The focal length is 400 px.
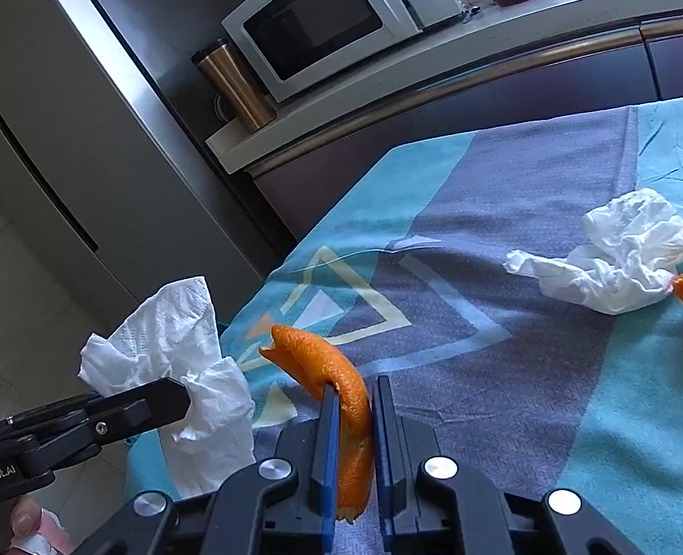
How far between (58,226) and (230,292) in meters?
0.619

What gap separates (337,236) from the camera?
1.191ft

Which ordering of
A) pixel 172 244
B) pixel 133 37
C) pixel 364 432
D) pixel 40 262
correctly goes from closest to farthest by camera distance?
pixel 364 432 < pixel 133 37 < pixel 172 244 < pixel 40 262

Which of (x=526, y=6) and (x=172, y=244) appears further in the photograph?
(x=172, y=244)

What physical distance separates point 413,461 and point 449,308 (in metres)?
0.152

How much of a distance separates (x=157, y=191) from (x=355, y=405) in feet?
2.438

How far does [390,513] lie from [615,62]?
0.589 meters

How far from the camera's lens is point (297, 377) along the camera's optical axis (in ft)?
0.477

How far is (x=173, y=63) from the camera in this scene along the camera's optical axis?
689mm

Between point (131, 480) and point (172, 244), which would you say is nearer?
point (131, 480)

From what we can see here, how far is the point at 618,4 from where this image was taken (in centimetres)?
33.4

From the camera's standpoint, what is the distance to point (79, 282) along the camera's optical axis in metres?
1.144

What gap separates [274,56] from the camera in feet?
2.506

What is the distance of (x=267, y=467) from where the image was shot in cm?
7.8

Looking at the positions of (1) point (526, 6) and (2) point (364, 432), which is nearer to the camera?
(2) point (364, 432)

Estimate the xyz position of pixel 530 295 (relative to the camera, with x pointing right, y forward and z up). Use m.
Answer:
(0.099, 0.195, -0.009)

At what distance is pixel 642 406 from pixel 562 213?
14.3 centimetres

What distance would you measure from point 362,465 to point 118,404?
0.337ft

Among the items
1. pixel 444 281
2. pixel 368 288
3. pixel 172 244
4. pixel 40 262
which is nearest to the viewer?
pixel 444 281

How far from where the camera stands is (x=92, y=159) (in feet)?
2.362

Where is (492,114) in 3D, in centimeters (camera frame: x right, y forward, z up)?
(21.5, 51.7, 23.7)

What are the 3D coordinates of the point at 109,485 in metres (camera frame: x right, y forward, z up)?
(-0.894, 1.194, -0.780)

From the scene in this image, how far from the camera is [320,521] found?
6.5cm
